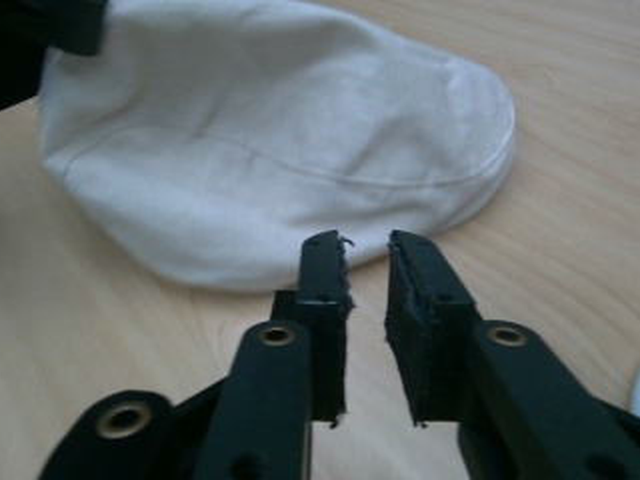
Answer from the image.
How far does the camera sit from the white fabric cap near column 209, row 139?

Around 20.3 centimeters.

